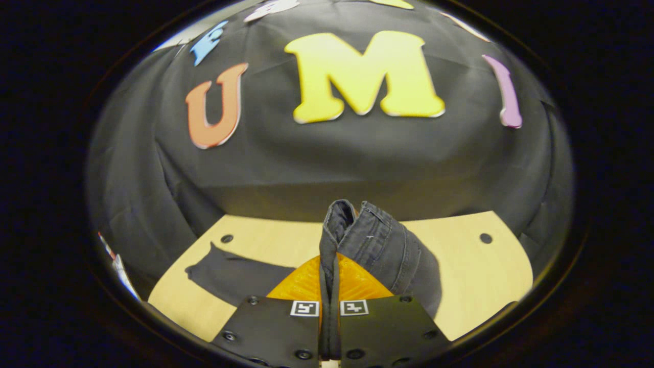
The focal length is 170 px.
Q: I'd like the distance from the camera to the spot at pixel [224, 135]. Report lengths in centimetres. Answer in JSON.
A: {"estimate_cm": 39.3}
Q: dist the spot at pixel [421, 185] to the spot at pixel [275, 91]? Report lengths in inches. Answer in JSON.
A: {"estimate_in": 18.2}
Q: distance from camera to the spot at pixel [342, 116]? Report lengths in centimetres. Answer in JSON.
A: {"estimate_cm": 32.8}
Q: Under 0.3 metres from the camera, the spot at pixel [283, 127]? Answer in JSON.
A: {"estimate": false}
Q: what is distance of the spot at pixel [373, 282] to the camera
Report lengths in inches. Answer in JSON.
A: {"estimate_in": 3.5}
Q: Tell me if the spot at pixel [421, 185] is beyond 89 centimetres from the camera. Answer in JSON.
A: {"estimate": false}
